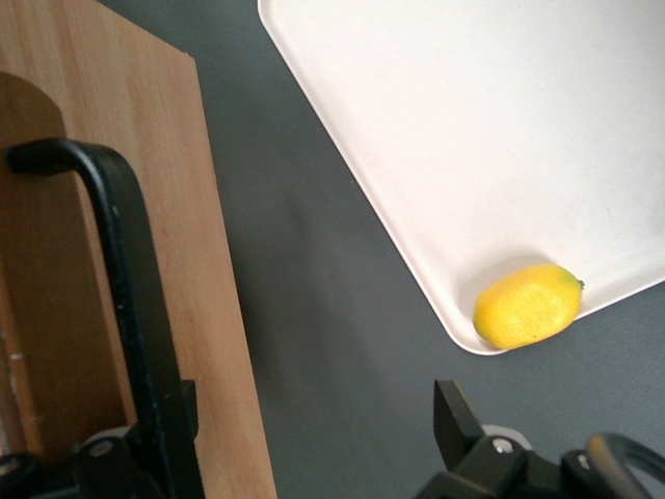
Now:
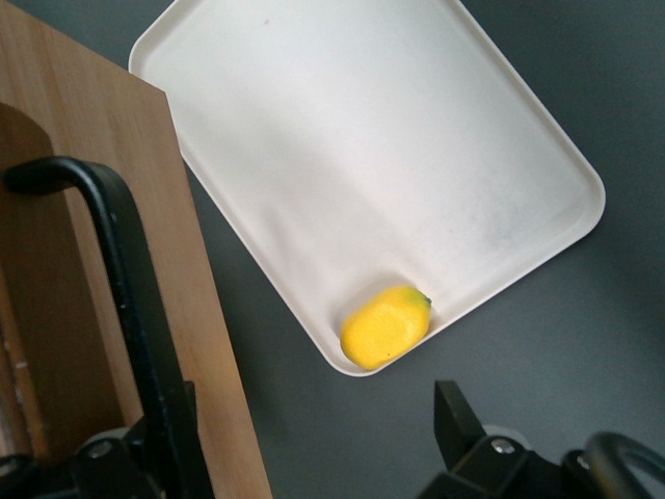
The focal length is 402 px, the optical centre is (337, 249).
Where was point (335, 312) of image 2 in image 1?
[460, 285]
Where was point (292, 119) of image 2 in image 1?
[438, 71]
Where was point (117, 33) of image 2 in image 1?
out of view
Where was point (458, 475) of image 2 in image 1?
on the gripper
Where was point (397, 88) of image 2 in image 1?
[569, 43]
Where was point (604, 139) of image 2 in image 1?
out of view
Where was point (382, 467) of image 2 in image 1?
hidden
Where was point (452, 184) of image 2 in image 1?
[619, 157]
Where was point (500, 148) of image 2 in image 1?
out of view
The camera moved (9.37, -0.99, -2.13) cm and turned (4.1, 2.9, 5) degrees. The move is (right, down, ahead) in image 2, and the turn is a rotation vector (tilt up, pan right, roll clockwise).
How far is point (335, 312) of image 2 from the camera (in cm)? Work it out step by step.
Match in image 1: (460, 285)
Lens distortion: small
Without the rotation = (460, 285) rotated by (-4.1, -2.9, -5) degrees = (443, 304)
Disparity in x = 443 - 335 = 108 px
Pixels from centre = 443 - 337 = 106 px
Depth = (focal length × move right - pixels from centre × move ahead) / disparity = (402 × 9.37 - 106 × (-2.13)) / 108 = (3766.74 - (-225.78)) / 108 = 3992.52 / 108 = 37.0 cm
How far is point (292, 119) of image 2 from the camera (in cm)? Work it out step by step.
Match in image 1: (438, 71)
Lens distortion: small
Without the rotation = (438, 71) rotated by (-4.1, -2.9, -5) degrees = (400, 99)
Disparity in x = 400 - 292 = 108 px
Pixels from centre = 400 - 337 = 63 px
Depth = (focal length × move right - pixels from centre × move ahead) / disparity = (402 × 9.37 - 63 × (-2.13)) / 108 = (3766.74 - (-134.19)) / 108 = 3900.93 / 108 = 36.1 cm
